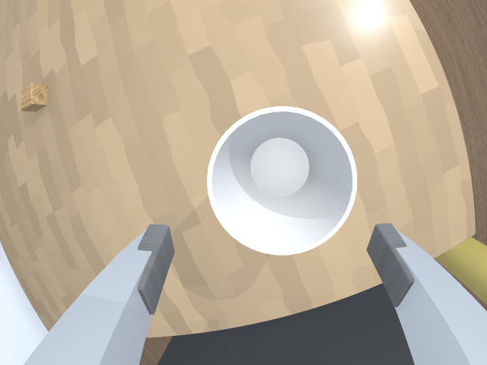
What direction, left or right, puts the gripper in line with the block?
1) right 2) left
2
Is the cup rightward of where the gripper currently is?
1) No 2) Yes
2
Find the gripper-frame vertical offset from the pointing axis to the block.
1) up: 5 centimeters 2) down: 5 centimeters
1
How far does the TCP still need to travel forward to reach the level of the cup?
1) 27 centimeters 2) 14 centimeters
2
